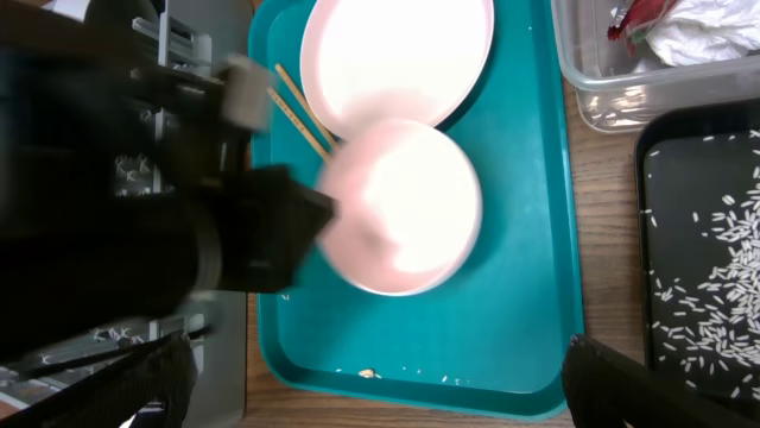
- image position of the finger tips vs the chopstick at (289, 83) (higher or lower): lower
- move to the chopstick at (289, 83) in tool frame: 9.5 cm to the left; 2.6 cm up; 35.6 cm forward
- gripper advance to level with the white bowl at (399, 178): 22.5 cm
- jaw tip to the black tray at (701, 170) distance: 27.0 cm
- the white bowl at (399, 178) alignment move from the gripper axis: 1.7 cm to the right; 3.4 cm down
